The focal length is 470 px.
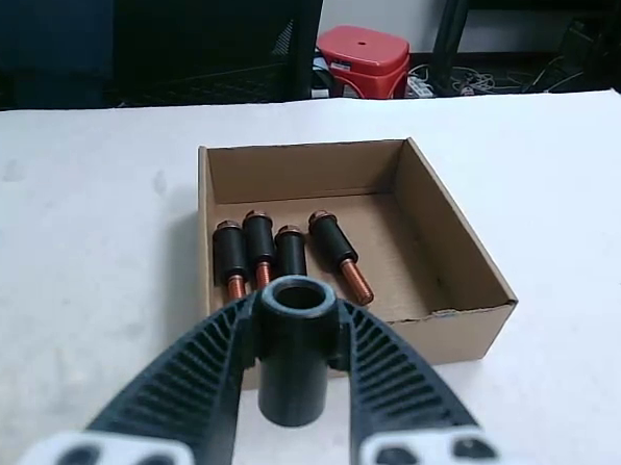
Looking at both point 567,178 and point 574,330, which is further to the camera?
point 567,178

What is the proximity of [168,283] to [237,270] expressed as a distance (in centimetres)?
4.5

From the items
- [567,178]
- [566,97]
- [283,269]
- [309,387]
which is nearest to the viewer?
[309,387]

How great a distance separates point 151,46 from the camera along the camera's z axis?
0.589 metres

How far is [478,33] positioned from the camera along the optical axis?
84.72 inches

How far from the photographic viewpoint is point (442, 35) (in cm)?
206.1

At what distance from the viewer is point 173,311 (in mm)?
272

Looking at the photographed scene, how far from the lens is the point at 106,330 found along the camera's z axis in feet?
0.855

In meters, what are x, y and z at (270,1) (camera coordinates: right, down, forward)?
(-0.051, -0.294, 0.599)

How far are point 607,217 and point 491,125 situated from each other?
0.471ft

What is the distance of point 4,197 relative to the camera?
0.339 m

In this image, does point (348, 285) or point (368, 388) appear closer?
point (368, 388)

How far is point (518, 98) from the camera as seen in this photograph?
0.501m

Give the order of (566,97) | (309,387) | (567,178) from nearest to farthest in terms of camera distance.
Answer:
(309,387)
(567,178)
(566,97)

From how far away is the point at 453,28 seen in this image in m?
2.004

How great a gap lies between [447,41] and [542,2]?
16.96 inches

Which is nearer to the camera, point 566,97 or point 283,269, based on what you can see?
point 283,269

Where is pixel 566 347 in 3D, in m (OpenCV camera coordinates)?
(0.148, 0.067, 0.272)

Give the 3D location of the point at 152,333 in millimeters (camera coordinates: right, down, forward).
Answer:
(-87, 56, 261)

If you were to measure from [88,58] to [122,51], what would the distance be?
147 mm

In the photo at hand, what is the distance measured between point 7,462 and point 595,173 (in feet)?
1.500

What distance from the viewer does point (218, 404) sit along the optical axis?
0.091 metres

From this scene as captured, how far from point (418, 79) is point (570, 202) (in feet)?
6.301
